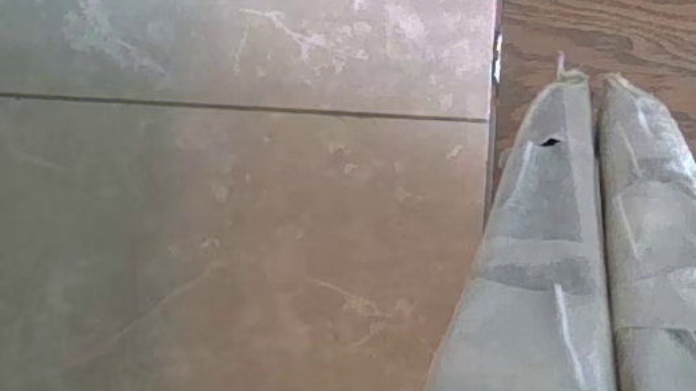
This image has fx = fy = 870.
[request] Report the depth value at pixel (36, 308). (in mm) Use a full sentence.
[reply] Along the camera's viewing axis, pixel (36, 308) is 666 millimeters out.
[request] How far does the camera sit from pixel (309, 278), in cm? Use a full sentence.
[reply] Along the camera's viewing axis, pixel (309, 278) is 61.9 centimeters out.
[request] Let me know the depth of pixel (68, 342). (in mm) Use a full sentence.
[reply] The camera sees pixel (68, 342) at a depth of 661 millimeters.
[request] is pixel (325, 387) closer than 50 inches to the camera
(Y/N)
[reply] Y.
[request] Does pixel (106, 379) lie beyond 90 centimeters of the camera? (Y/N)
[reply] N.
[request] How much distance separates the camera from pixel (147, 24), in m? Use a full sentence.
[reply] From the viewpoint of this photo, pixel (147, 24) is 0.643 meters away.
